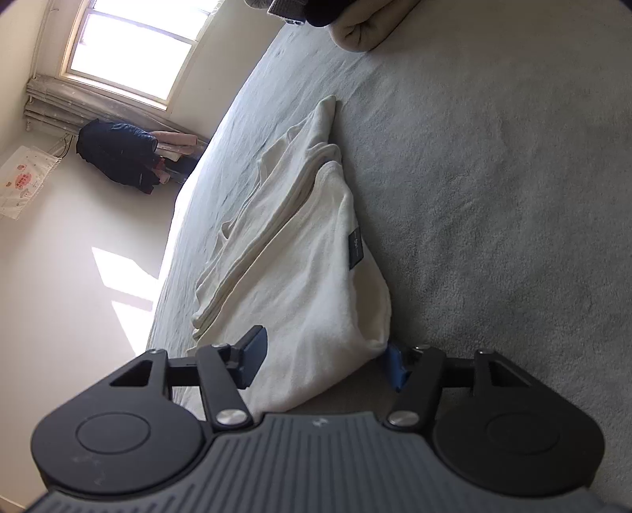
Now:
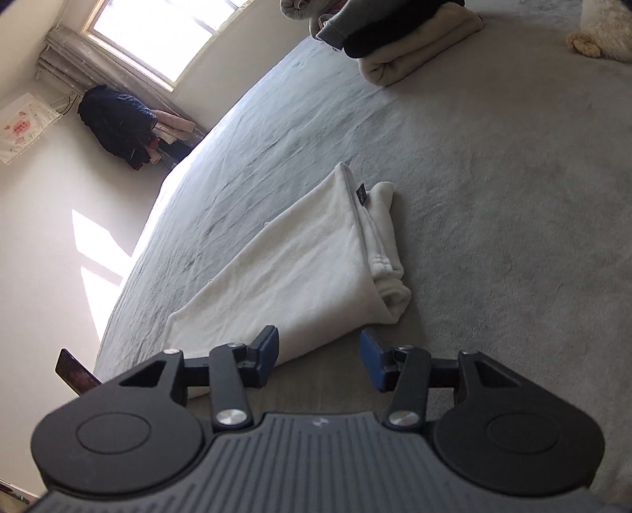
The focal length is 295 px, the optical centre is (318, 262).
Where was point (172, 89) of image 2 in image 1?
[165, 107]
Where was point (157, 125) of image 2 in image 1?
[158, 146]
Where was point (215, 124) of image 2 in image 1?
[214, 132]
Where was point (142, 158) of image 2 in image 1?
[152, 181]
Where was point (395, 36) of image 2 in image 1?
out of view
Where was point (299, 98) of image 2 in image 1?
[282, 88]
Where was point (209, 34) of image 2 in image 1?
[188, 45]
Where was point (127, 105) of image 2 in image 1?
[124, 134]
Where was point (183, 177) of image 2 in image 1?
[192, 192]
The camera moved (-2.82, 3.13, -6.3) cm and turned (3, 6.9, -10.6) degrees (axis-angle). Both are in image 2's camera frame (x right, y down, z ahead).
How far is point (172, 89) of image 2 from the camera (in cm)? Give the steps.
Same point in image 1: (165, 107)
Lens distortion: too large to triangulate
Estimated depth ~ 220.6 cm
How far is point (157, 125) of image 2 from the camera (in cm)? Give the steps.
Same point in image 1: (158, 146)
Lens distortion: too large to triangulate
Estimated depth ~ 218.8 cm
